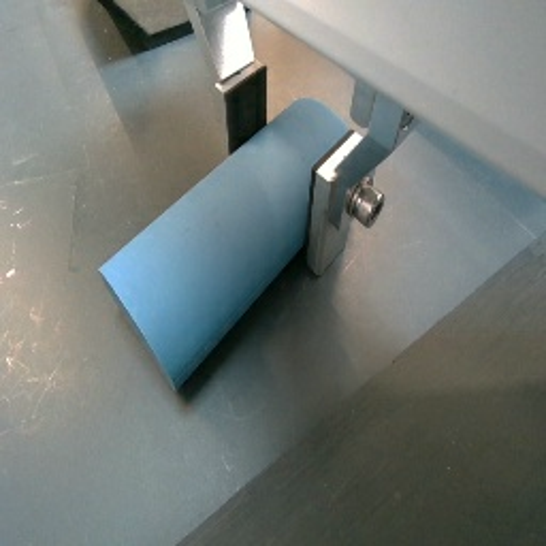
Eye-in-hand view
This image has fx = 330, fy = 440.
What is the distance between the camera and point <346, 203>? approx. 12.0 centimetres
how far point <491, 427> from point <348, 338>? approx. 5.5 centimetres
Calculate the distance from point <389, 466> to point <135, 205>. approx. 13.1 centimetres
